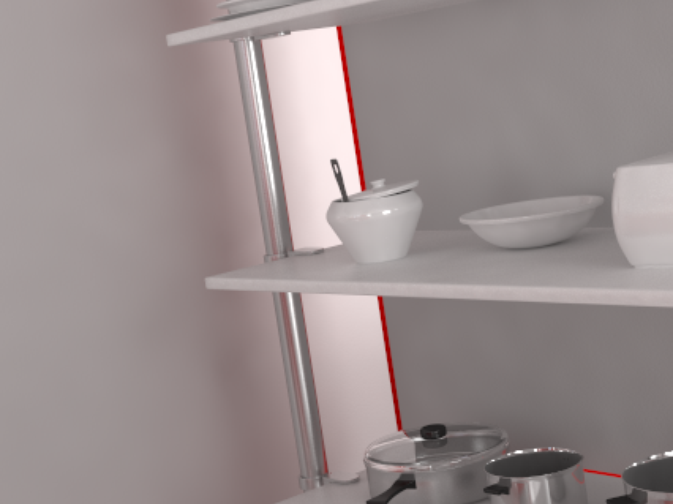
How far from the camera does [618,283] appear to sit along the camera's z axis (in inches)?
82.5

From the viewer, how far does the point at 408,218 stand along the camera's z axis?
8.88ft

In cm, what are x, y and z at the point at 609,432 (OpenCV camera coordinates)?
(56, 37, 292)

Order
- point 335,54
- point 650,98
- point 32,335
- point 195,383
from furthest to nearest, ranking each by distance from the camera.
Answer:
point 335,54, point 195,383, point 32,335, point 650,98

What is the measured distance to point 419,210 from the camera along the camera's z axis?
2.73m

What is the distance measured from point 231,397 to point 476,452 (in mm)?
949

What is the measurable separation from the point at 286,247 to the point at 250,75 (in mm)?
392

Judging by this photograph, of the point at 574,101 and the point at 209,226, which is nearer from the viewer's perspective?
the point at 574,101

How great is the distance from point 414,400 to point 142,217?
797 millimetres

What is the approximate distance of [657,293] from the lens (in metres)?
2.00

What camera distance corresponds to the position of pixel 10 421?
3226mm

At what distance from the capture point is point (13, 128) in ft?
10.6

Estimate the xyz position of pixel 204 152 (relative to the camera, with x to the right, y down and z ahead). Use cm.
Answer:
(-34, -25, 355)

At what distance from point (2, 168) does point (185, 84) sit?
0.54 metres

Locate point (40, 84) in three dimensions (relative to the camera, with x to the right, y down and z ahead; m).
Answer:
(-0.70, -0.39, 3.26)

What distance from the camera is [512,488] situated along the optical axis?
2550 mm

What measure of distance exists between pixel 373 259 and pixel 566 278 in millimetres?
594

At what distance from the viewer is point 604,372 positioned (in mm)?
2892

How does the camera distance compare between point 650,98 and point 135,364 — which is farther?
point 135,364

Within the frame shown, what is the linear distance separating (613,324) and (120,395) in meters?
1.23

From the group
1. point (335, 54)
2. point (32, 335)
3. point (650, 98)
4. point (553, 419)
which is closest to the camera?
point (650, 98)

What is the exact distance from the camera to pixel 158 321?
3.47 meters

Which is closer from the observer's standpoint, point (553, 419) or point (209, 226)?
point (553, 419)
